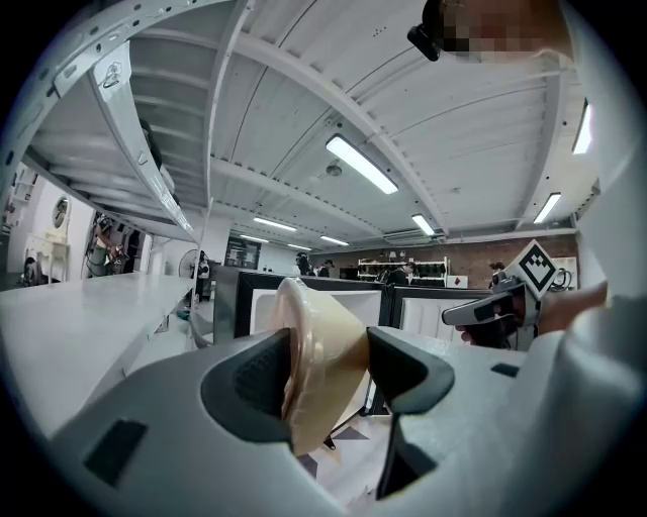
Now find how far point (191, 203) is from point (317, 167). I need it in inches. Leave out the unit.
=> 71.6
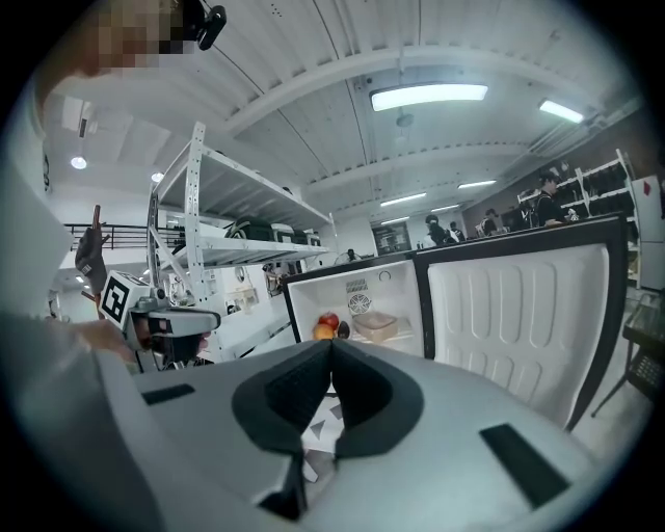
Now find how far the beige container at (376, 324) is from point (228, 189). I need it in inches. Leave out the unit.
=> 42.7
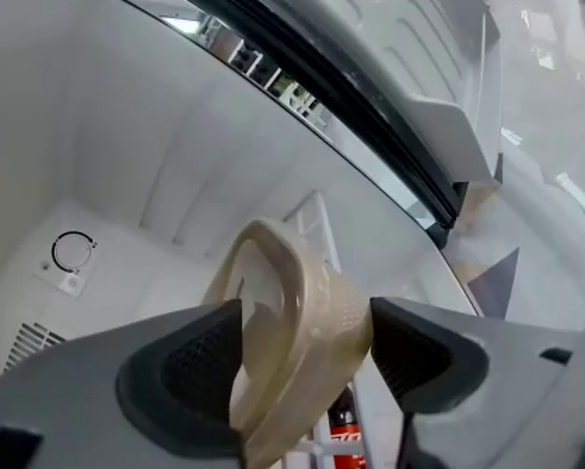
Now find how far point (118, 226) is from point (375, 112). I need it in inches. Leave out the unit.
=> 11.0
